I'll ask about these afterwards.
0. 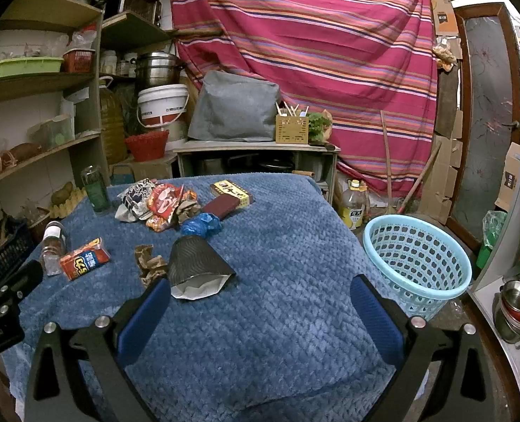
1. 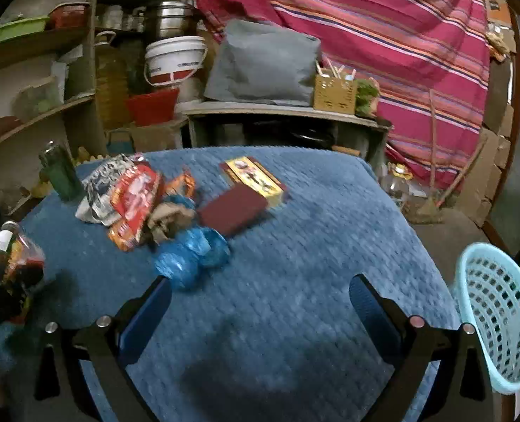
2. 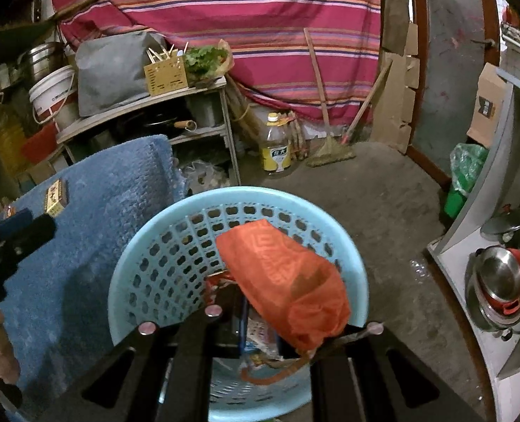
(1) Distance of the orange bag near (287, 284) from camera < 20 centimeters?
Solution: Yep.
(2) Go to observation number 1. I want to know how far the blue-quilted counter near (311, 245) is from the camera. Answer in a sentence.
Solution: The distance between the camera and the blue-quilted counter near (311, 245) comes out to 23.1 centimeters.
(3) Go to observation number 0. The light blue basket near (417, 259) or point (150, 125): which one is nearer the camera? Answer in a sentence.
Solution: Out of the light blue basket near (417, 259) and point (150, 125), closest to the camera is the light blue basket near (417, 259).
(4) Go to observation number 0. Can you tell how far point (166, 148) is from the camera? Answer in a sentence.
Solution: Relative to the camera, point (166, 148) sits at a depth of 107.3 centimeters.
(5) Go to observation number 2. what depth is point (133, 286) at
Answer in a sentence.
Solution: The camera depth at point (133, 286) is 19.7 centimeters.
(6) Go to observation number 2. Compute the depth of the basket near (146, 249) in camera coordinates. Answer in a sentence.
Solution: The picture puts the basket near (146, 249) at a depth of 22.6 centimeters.
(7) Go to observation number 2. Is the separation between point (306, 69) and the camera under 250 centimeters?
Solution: Yep.
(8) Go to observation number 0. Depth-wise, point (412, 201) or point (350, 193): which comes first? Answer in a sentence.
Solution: Of point (412, 201) and point (350, 193), nearest the camera position is point (350, 193).
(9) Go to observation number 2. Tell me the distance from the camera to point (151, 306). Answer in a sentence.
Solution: Measured from the camera, point (151, 306) is 21.7 centimeters away.
